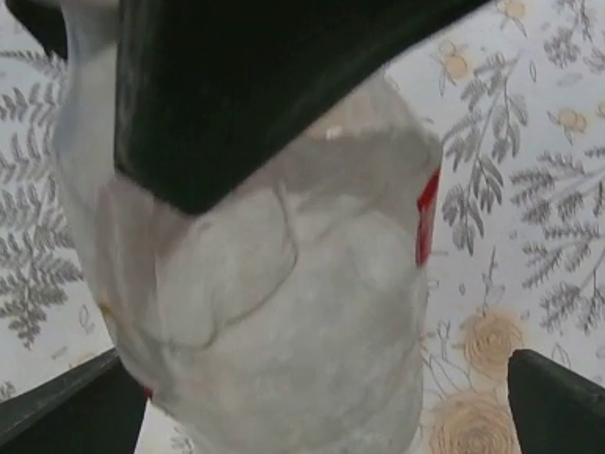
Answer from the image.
Point 190,302 and point 453,243: which of them is farther from the lens? -> point 453,243
Point 138,271 and point 22,124: which is further from the camera? -> point 22,124
I'd like the distance from the camera to point 580,240. -> 27.5 centimetres
